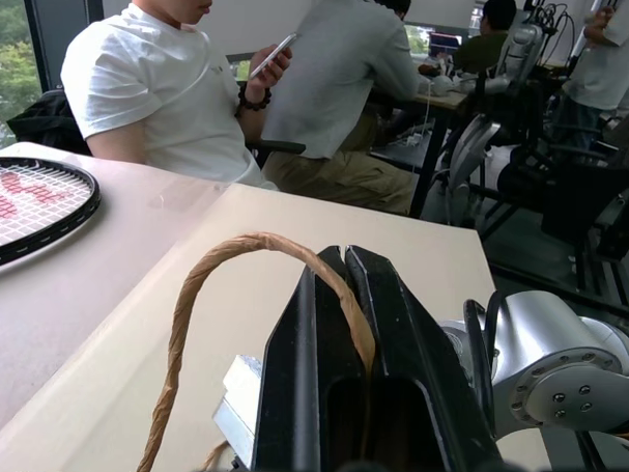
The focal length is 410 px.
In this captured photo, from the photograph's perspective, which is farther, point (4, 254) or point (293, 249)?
point (4, 254)

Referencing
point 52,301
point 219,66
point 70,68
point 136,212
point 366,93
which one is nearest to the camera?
point 52,301

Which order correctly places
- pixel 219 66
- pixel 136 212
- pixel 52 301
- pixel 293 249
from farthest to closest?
pixel 219 66, pixel 136 212, pixel 52 301, pixel 293 249

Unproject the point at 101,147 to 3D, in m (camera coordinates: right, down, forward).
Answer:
(-0.404, -0.167, 0.758)

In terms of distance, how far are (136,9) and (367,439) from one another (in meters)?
0.998

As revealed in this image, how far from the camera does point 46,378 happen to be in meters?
0.300

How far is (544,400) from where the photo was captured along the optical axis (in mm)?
203

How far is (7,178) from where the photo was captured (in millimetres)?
525

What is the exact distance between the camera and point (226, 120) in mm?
975

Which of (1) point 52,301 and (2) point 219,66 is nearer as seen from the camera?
(1) point 52,301

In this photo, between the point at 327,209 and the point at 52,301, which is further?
the point at 327,209

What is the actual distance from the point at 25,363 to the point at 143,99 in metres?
0.613

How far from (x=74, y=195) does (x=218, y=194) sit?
18.8 centimetres

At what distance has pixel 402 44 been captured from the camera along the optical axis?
128.8cm

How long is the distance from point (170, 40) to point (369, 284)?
933 millimetres

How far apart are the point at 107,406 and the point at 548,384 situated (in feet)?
0.938

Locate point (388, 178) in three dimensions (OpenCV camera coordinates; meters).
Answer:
(0.251, -0.195, 1.389)

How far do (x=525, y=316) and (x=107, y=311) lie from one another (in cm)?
34.2

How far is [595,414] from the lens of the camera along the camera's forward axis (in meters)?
0.208

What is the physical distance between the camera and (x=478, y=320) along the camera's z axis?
0.211 metres

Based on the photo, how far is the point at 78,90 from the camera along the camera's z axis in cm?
75.4

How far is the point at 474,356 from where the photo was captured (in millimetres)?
193

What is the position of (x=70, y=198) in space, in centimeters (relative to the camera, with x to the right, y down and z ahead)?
(-30.8, -4.7, 50.5)
